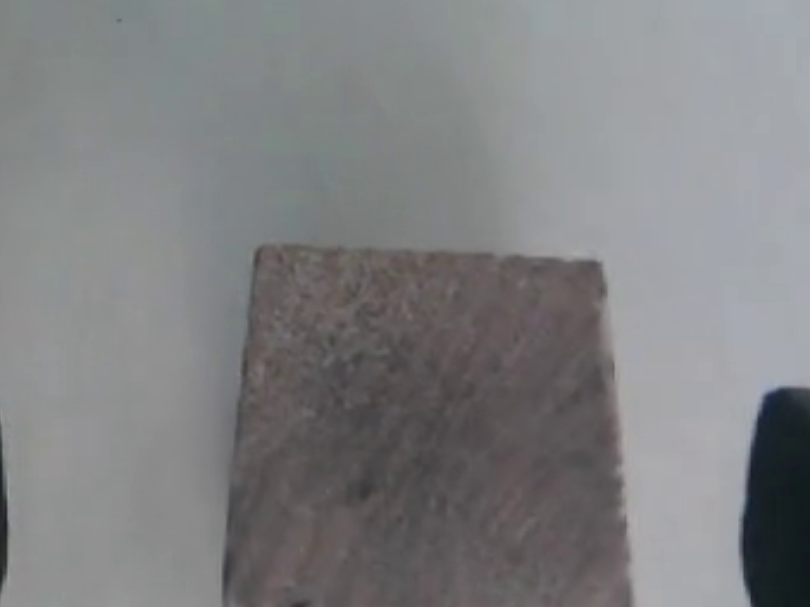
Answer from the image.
Question: Move the jaws to point at the largest cube at 427,505: how far each way?
Answer: Needs 7 mm right and 18 mm down to point at the largest cube at 427,505.

Question: how much further does the gripper need to advance to be level with the largest cube at 427,505
Answer: 16 mm ahead.

